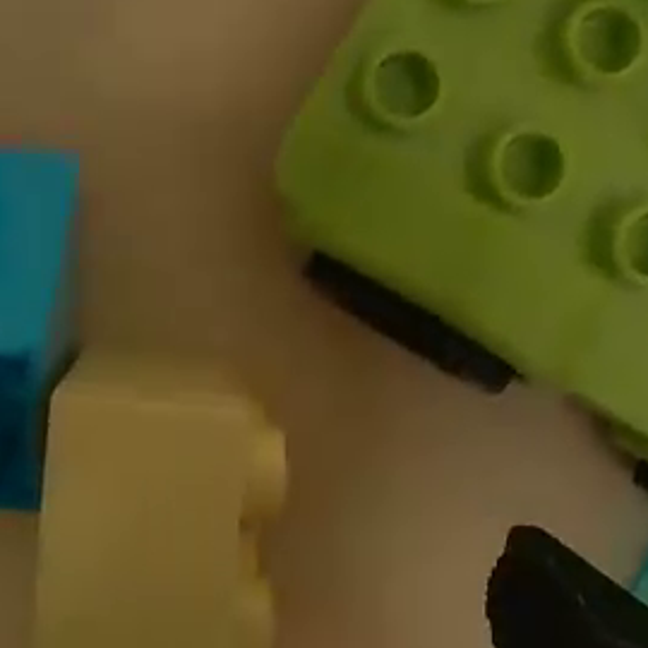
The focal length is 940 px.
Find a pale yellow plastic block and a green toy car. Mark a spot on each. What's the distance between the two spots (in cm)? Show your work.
Pale yellow plastic block: at (166, 469), depth ≈ 9.2 cm
Green toy car: at (594, 157), depth ≈ 10.6 cm
Difference across the image ≈ 5.8 cm
Depth difference = 10.6 - 9.2 = 1.4 cm
Straight-line distance = √(difference across the image² + depth difference²) = √(5.8² + 1.4²) = 6.0 cm
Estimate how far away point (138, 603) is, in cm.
9.3
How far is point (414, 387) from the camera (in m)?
0.126
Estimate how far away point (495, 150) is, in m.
0.102
